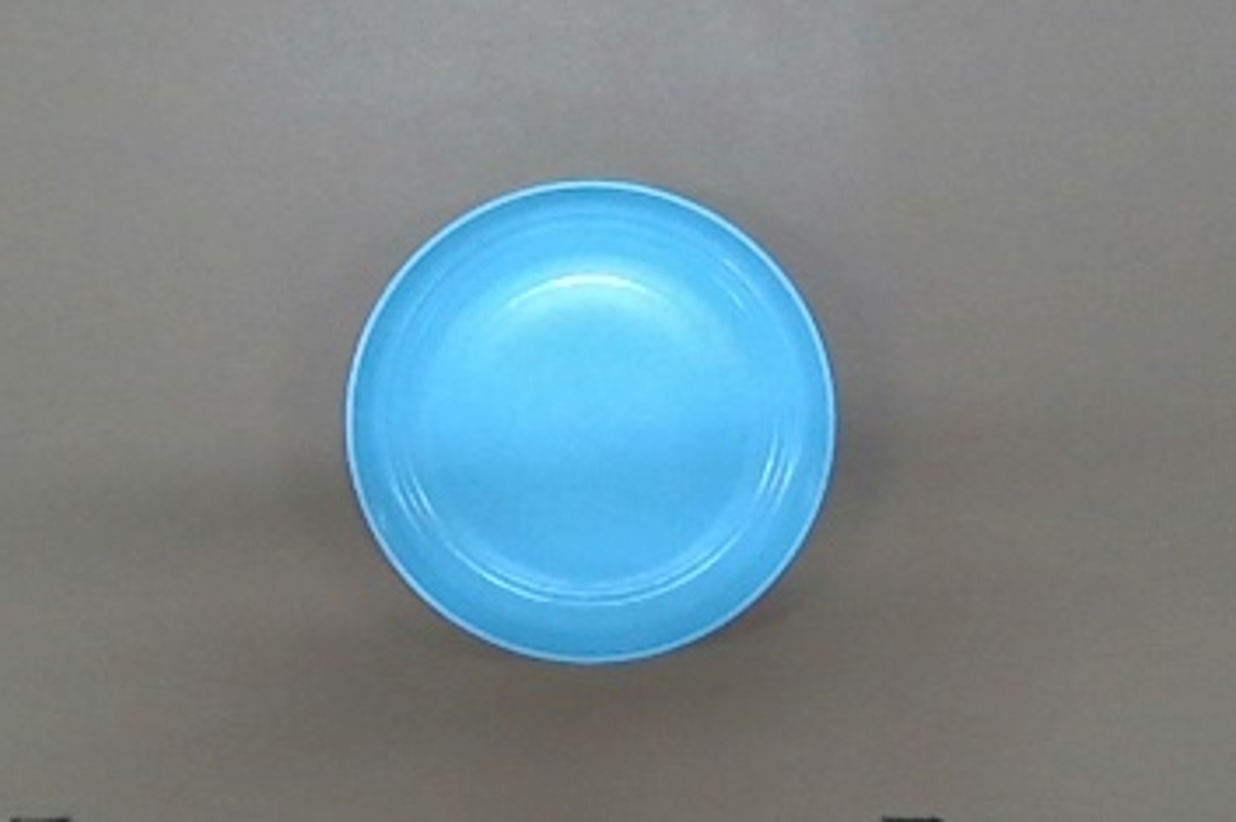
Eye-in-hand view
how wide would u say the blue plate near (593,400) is 19.6 cm
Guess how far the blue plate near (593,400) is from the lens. 56.6 cm
